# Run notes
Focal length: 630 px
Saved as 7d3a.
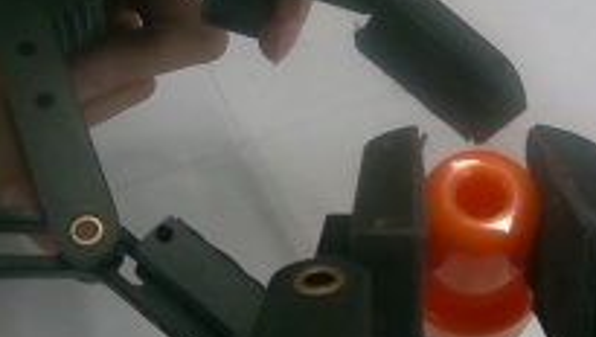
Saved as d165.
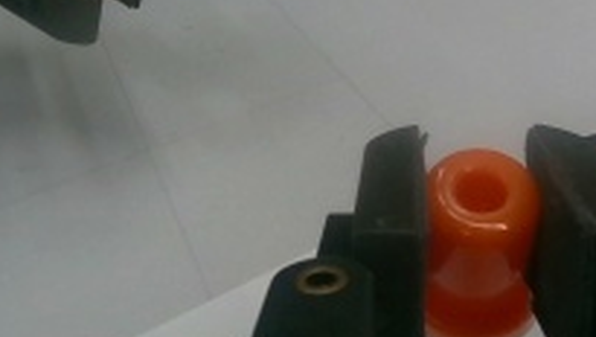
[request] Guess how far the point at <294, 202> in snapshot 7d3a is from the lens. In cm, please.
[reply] 25.7 cm
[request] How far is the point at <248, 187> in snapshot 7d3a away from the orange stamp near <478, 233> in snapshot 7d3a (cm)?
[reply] 18.5 cm
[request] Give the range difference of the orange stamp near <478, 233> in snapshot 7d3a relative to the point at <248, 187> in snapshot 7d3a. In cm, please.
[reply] -18.0 cm
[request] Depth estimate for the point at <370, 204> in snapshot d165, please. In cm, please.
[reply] 8.0 cm
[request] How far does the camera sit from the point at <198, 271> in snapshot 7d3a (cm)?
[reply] 12.0 cm
